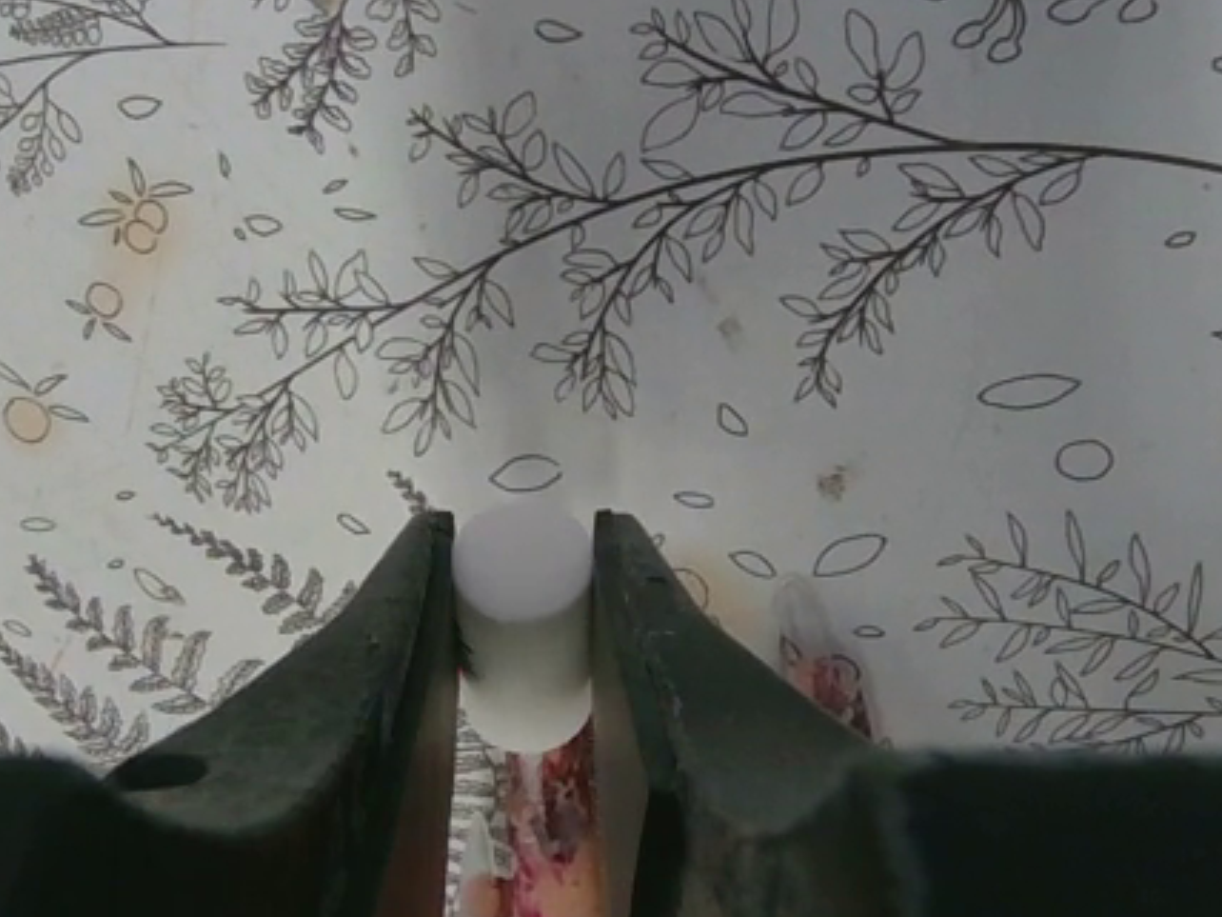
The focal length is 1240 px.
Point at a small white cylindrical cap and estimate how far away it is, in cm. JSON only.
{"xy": [523, 549], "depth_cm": 13.0}
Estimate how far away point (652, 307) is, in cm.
16.0
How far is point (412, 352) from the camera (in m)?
0.17
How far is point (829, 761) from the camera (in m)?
0.07
